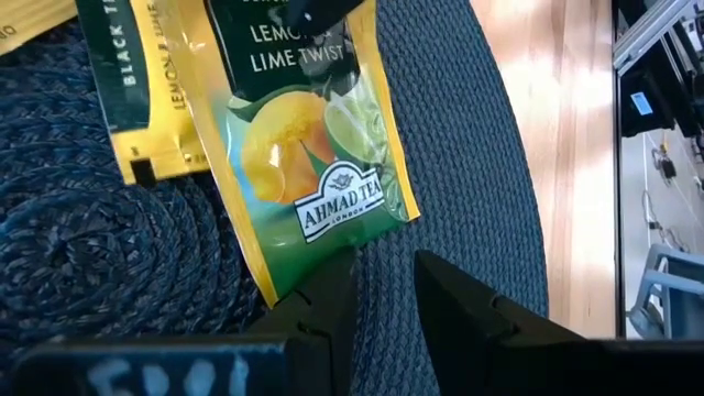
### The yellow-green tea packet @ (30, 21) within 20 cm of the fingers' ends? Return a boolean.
true

